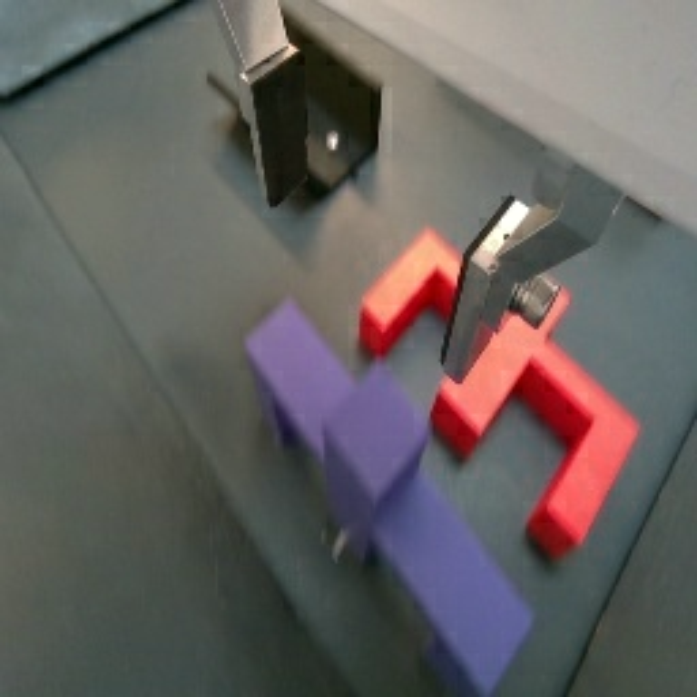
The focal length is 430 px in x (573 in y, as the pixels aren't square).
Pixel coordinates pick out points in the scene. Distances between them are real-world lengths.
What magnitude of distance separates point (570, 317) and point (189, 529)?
27.3 cm

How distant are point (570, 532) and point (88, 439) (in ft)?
0.82

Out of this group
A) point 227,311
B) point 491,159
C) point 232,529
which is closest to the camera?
point 232,529

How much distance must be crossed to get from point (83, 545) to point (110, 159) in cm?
27.9

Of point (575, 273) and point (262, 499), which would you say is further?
point (575, 273)

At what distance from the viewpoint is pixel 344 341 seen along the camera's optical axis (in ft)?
0.97

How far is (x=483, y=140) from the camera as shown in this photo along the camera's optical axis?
0.38 meters

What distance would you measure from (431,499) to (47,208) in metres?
0.35

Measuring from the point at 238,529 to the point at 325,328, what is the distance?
118mm

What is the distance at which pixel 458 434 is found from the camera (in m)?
0.25

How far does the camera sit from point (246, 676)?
18.1 cm

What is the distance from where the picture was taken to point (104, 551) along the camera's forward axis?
0.602ft

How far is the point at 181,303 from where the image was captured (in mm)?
307

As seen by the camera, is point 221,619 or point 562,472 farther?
point 562,472

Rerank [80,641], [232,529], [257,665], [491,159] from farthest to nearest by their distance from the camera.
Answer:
[491,159]
[232,529]
[257,665]
[80,641]

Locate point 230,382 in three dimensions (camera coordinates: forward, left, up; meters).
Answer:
(0.282, 0.074, -0.017)

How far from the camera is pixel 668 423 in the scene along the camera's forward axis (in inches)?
10.75

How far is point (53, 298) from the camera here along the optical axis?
26.9cm

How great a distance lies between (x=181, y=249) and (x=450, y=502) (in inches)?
9.42

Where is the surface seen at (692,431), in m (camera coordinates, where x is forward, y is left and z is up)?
(0.259, -0.217, -0.039)

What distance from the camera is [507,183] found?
35.7cm

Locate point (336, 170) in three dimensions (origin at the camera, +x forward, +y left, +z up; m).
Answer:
(0.351, 0.004, 0.111)

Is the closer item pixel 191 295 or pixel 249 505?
pixel 249 505
